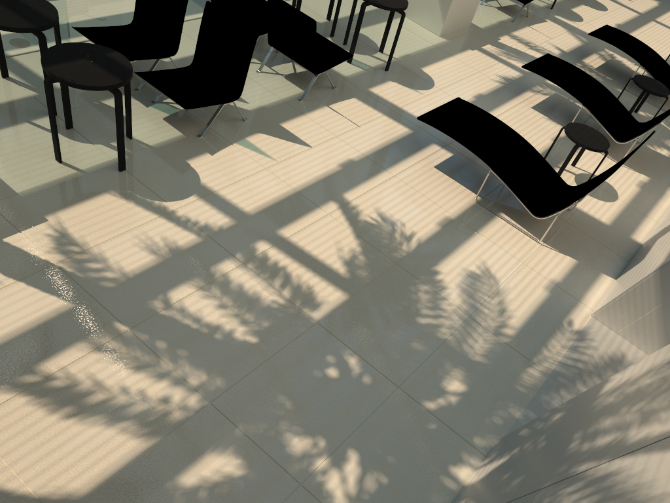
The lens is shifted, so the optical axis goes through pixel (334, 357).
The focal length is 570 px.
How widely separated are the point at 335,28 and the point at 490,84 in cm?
233

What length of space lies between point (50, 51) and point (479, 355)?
4.23m

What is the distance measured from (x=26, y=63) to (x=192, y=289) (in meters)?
3.40

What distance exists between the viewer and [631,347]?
5248 mm

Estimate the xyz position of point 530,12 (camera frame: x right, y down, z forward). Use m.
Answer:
(3.65, -6.43, 10.62)

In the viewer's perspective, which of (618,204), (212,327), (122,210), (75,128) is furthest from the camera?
(618,204)

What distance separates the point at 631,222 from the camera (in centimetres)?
668

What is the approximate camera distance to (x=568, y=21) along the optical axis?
10807 mm

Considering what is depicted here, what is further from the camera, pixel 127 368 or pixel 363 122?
pixel 363 122

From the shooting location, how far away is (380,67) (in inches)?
300

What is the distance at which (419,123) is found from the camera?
6914 mm

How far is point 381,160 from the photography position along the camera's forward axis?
620 cm

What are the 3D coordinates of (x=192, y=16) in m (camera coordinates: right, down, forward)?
(-1.78, -4.26, 7.13)

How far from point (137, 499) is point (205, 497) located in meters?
0.38

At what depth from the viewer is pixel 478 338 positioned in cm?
483

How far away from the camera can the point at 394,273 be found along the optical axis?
509cm

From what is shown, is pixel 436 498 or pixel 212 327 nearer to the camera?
pixel 436 498

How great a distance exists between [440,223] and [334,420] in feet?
8.96

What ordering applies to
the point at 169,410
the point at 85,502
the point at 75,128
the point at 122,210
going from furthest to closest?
the point at 75,128 → the point at 122,210 → the point at 169,410 → the point at 85,502

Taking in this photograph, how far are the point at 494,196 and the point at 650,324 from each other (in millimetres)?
2183

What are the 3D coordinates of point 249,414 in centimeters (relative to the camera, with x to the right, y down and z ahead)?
(-57, 38, 383)

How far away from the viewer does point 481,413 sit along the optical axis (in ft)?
14.2

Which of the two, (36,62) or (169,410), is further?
(36,62)
